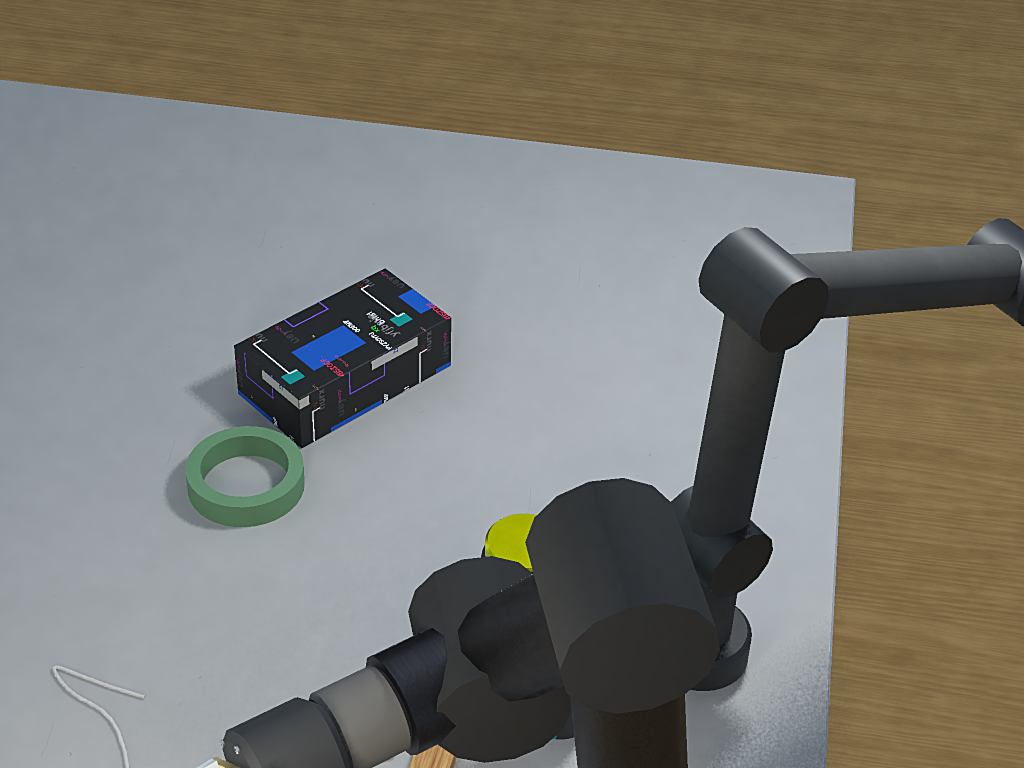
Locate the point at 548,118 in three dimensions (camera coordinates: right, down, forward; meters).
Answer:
(0.070, -0.508, 3.724)

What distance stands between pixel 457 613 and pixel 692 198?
0.92m

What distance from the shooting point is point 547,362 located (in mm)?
1832

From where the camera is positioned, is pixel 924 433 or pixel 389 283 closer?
pixel 389 283

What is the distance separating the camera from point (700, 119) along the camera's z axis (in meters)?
3.74

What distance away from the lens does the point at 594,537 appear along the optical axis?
1.05 metres

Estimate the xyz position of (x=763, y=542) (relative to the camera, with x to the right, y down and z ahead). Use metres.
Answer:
(0.188, 0.119, 1.455)

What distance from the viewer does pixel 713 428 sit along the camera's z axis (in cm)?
138.8

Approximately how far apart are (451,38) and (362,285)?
2.20 meters

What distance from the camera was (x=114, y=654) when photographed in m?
1.55

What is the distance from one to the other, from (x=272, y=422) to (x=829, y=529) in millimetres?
504

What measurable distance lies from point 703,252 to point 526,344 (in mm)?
234

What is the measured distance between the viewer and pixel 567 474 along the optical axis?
5.640 ft

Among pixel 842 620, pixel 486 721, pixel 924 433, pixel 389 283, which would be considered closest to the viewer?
pixel 486 721

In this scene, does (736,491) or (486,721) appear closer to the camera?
(486,721)

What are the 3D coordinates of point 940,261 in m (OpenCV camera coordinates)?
(0.315, -0.090, 1.429)

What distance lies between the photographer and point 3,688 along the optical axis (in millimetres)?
1520

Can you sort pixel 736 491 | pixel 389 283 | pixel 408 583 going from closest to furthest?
pixel 736 491 < pixel 408 583 < pixel 389 283

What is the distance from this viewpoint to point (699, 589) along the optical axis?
3.442 ft

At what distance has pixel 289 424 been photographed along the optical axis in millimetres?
1731

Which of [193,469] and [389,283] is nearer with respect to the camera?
[193,469]

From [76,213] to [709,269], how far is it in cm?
88.6

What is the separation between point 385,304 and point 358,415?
109mm
